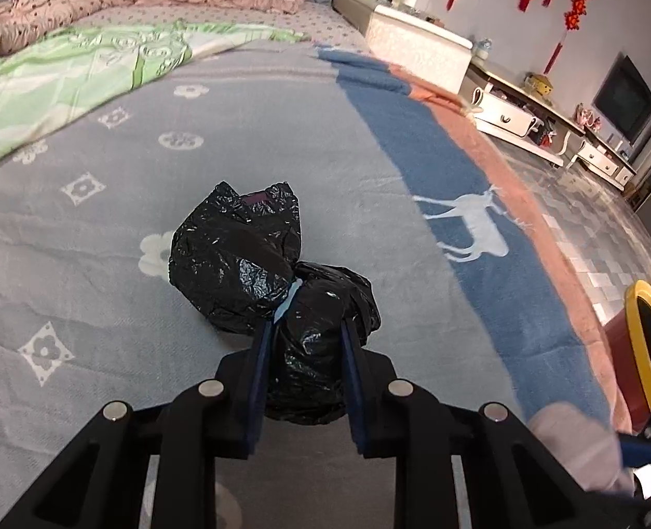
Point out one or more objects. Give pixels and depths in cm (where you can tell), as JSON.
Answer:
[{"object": "crumpled black trash bag", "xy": [232, 253], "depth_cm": 13.5}, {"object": "green blanket", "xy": [45, 81]}]

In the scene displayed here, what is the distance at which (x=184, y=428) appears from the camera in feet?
0.206

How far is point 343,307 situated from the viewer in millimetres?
126

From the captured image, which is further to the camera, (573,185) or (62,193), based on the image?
(573,185)

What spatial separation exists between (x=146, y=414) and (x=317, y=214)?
0.707 ft

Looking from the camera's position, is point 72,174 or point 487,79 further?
point 487,79

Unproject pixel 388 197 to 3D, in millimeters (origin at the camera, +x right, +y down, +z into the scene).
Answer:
(61, -64, 298)

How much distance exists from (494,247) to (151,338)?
302 mm

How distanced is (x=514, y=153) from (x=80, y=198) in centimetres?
248.9

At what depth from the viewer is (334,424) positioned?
16.5cm

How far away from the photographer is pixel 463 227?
0.293m

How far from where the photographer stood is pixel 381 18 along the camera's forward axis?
87.1cm

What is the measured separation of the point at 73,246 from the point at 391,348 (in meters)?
0.242

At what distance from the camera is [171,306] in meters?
0.184

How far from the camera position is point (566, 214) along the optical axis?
1.676m

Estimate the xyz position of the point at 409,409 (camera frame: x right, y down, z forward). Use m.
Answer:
(0.022, 0.037, 0.074)

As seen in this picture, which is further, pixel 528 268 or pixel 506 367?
pixel 528 268

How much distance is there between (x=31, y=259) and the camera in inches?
6.45
